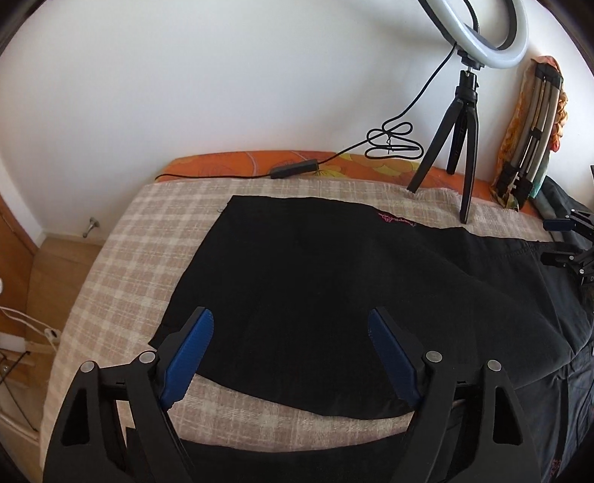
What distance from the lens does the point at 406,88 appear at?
0.264m

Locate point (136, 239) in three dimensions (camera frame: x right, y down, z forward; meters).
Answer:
(-0.211, -0.004, 0.252)

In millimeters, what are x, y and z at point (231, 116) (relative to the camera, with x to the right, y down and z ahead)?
(-108, -208, 337)

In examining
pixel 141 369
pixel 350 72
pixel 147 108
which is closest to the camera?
pixel 141 369

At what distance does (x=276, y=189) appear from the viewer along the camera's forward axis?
296 millimetres

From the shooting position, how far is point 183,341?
79 mm

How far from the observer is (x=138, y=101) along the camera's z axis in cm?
29.9

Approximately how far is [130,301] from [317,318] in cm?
19.4

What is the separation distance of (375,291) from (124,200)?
65.3cm

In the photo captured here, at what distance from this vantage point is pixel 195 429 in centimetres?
12.2

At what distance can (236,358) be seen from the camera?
0.525 feet

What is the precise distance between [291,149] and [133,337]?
0.359 meters

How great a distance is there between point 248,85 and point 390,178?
26.2 centimetres

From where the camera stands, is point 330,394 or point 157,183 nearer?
point 330,394

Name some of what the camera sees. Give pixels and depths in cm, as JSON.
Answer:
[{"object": "black pants", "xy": [314, 283], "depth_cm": 19.2}, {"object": "checked blanket", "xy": [118, 260], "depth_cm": 23.0}]

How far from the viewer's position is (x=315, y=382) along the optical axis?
0.481ft

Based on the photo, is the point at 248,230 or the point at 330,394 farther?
the point at 248,230

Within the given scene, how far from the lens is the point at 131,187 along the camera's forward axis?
0.471m
